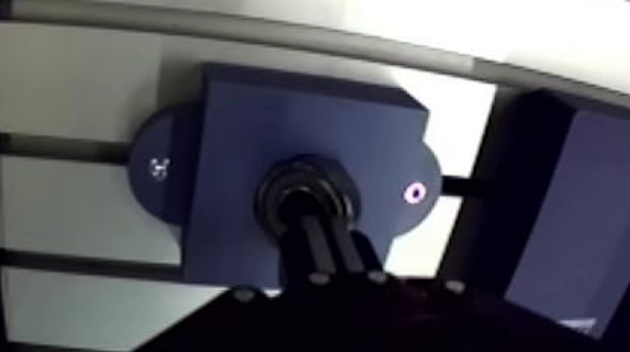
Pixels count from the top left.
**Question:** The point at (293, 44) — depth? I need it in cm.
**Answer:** 20.4 cm.

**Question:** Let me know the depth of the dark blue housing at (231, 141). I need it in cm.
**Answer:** 18.1 cm.

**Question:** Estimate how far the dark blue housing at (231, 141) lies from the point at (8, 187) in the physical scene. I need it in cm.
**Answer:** 8.9 cm.

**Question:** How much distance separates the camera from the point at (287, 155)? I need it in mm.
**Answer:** 188 mm.

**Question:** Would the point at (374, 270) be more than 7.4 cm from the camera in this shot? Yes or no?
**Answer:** Yes.

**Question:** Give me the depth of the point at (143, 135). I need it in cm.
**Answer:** 18.9 cm.

